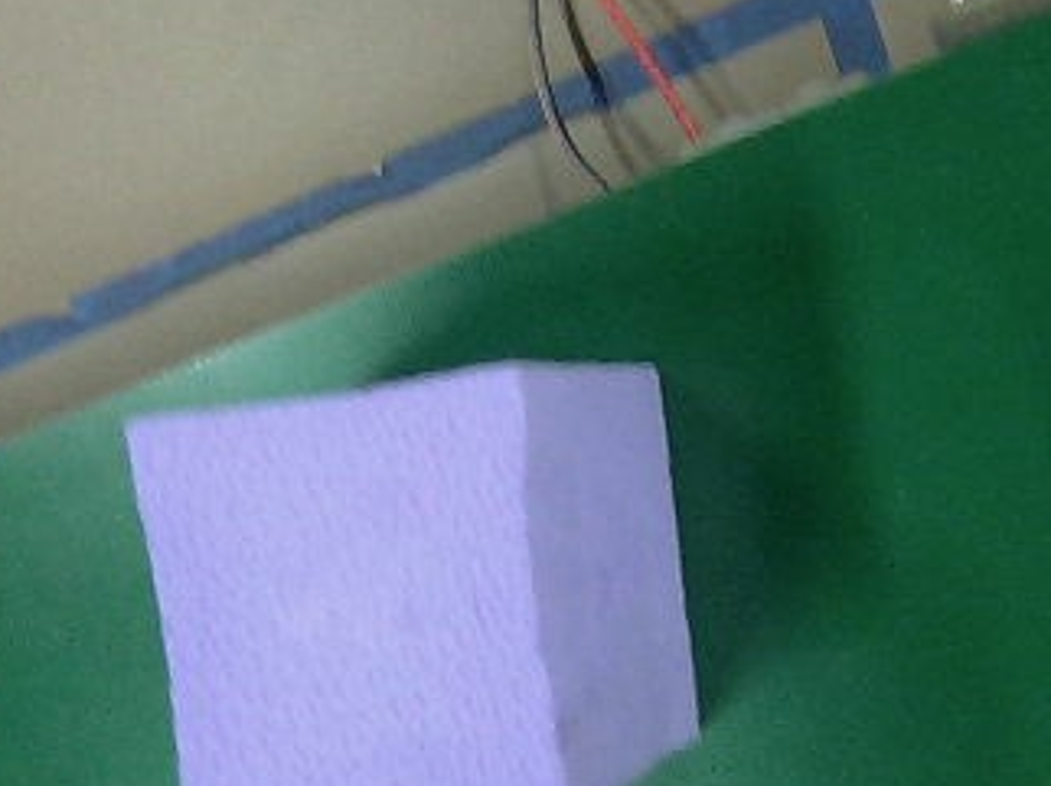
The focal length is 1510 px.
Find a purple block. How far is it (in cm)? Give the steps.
Position in the image: (409, 640)
Opposite edges: (164, 650), (680, 572)
Apparent span = √((680 - 164)² + (650 - 572)²) = 522 px
True span ≈ 8.0 cm
Depth = focal length × true span / apparent span = 1510 × 8.0 / 522 = 23.1 cm
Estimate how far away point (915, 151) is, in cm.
23.1
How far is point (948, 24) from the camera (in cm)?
27.9
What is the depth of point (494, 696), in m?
0.209
